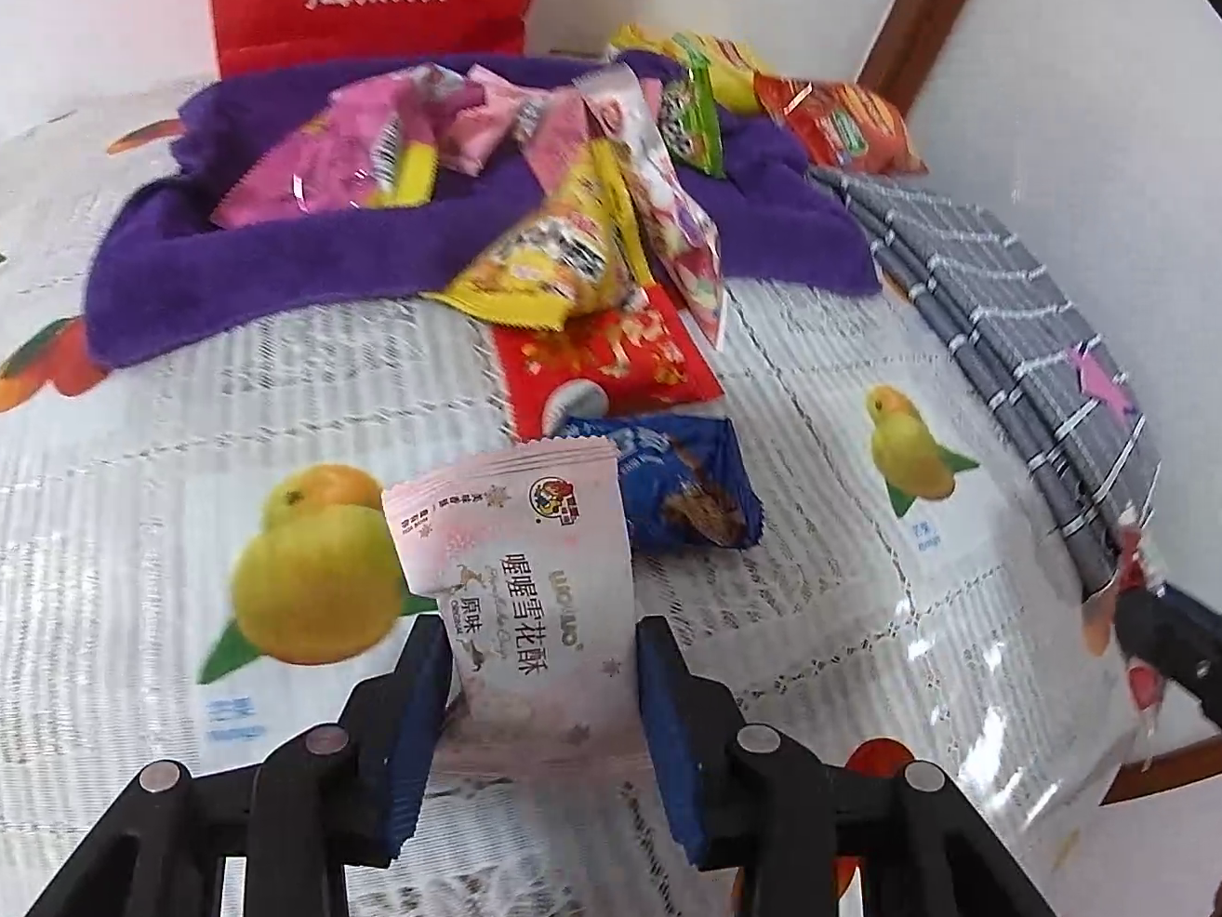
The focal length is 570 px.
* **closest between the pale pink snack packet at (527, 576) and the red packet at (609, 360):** The pale pink snack packet.
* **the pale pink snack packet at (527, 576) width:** 3.8 cm.
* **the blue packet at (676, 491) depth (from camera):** 16.7 cm.
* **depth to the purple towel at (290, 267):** 18.6 cm.
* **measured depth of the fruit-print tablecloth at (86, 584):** 13.5 cm.
